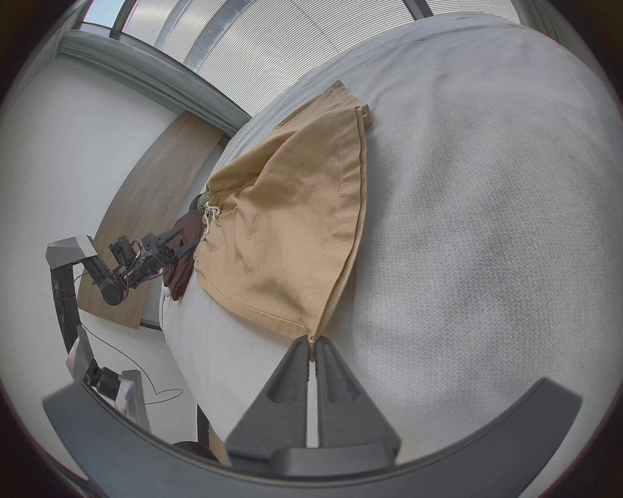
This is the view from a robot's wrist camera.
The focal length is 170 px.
i need the depth for the point at (391, 357)
Report lengths in m. 0.083 meters.
Kindly provide the distance between the point at (252, 222) and the point at (391, 357). Report lengths in m. 0.211 meters.
I need to know if the point at (252, 222) is closer than 0.17 meters to the camera. No.
Which one's further back, the point at (342, 347) or the point at (284, 339)? The point at (284, 339).
Tell me how far into the scene the point at (373, 229) sits, measured from the camera. Report lengths in m. 0.122 meters.
Work out whether the point at (228, 252) or the point at (400, 345) is the more distant one. The point at (228, 252).
what is distance between the point at (400, 345) and the point at (342, 347)
Report lengths in m. 0.039 meters.
